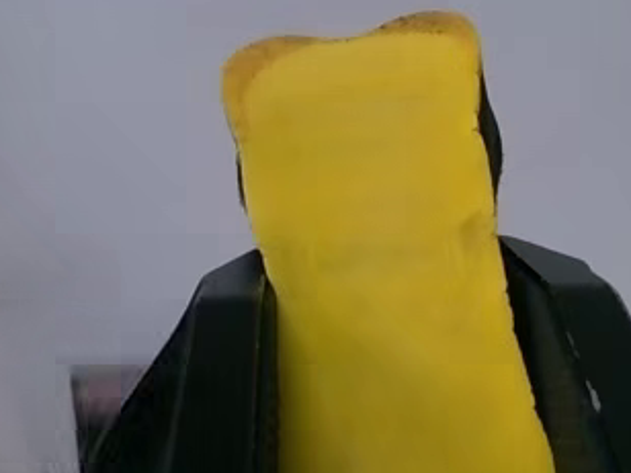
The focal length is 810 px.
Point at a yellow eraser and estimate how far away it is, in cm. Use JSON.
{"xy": [390, 312], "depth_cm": 7.7}
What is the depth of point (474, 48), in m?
0.090
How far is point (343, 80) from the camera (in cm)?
8.6
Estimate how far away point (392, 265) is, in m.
0.078
